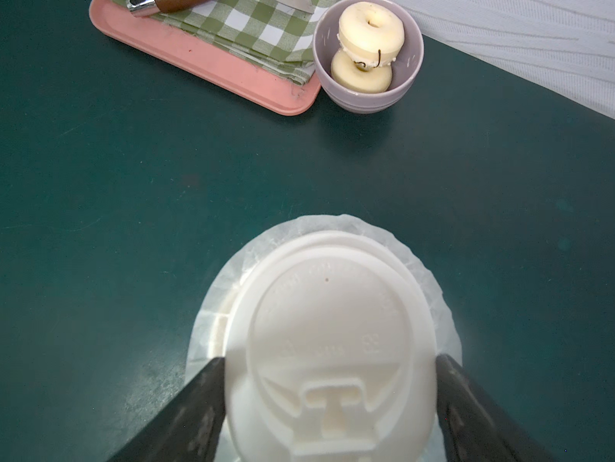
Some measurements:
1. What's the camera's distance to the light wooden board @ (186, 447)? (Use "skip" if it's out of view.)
skip
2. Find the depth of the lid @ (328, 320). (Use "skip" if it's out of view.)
97 mm
